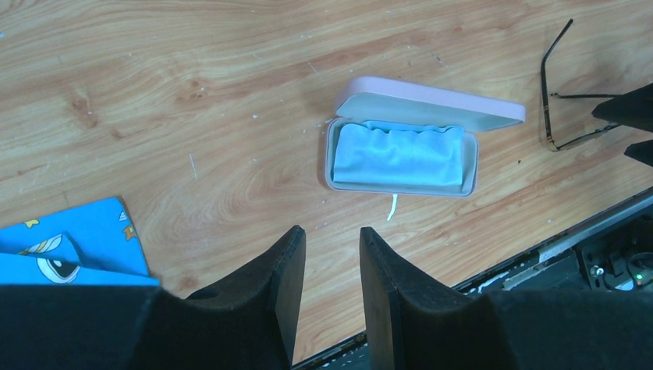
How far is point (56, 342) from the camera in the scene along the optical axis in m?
0.03

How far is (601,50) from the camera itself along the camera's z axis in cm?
40.4

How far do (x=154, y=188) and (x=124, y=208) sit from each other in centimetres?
2.9

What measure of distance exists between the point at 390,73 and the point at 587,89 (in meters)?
0.26

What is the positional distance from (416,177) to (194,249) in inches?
8.81

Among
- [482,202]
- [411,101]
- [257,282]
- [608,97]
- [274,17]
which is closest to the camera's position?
[257,282]

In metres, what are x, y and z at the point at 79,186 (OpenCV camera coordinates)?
(-0.206, 0.001, 0.281)

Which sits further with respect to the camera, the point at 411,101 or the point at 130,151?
the point at 130,151

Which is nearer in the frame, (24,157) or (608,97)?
(24,157)

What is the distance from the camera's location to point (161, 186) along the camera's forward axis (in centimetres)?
29.6

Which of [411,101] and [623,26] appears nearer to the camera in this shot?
[411,101]

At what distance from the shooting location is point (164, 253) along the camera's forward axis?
297 millimetres

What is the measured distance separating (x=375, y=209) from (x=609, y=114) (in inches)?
9.45

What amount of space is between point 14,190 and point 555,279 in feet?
1.81

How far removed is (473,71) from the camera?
36.4 cm

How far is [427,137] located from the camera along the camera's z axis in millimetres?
330

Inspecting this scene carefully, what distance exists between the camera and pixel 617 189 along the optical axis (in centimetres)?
41.4

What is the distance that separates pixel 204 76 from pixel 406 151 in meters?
0.20

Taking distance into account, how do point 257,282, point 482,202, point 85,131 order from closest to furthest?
point 257,282, point 85,131, point 482,202

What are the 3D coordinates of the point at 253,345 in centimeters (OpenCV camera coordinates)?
(-1.2, 2.7, 5.7)

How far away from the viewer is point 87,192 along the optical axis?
283mm

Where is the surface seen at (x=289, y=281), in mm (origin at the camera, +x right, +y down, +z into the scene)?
(-11, 27, 95)

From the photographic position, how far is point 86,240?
0.28 m
